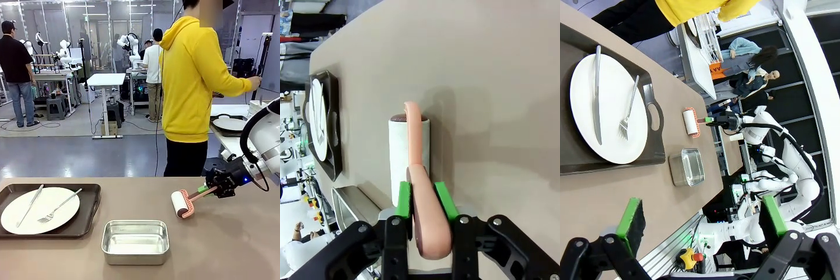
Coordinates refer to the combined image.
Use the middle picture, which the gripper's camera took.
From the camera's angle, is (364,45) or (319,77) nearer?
(364,45)

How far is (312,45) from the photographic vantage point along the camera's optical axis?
1173mm

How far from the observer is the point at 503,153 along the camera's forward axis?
17.1cm

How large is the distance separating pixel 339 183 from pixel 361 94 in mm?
316

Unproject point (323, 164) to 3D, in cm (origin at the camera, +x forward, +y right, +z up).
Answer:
(62.3, -31.1, -7.8)

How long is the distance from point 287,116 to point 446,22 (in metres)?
4.243

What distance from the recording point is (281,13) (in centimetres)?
231.0

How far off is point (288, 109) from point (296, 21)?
5.765 ft

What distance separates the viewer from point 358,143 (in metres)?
0.410

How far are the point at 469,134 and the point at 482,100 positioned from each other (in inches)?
1.42

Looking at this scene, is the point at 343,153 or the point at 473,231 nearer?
the point at 473,231

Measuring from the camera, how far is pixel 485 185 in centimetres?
19.1

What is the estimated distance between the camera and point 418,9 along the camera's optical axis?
227mm

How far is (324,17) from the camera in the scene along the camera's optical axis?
267.1 centimetres

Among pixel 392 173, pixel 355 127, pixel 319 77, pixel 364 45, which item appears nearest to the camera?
pixel 392 173

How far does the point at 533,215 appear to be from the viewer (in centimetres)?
15.3

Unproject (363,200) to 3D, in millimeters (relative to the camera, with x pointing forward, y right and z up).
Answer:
(398, -114, -119)

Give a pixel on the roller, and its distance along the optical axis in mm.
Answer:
(410, 157), 177 mm
